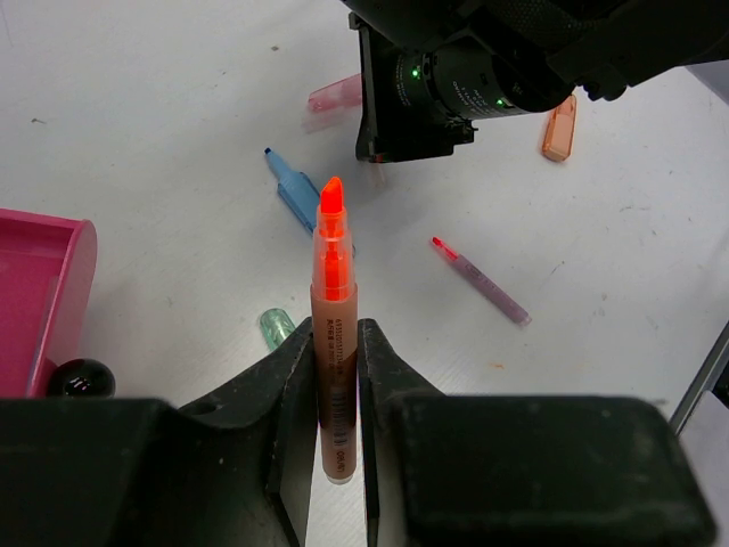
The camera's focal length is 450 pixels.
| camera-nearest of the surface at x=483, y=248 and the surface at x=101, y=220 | The surface at x=101, y=220 |
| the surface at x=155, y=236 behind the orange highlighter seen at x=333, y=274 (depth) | 9.3 inches |
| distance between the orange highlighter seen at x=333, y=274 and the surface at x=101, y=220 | 11.7 inches |
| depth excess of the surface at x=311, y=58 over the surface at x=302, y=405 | 12.5 inches |
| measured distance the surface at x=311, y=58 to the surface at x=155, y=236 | 8.7 inches |
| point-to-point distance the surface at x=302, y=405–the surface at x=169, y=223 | 11.2 inches |
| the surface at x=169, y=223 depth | 13.4 inches |
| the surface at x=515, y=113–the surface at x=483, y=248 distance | 7.3 inches |
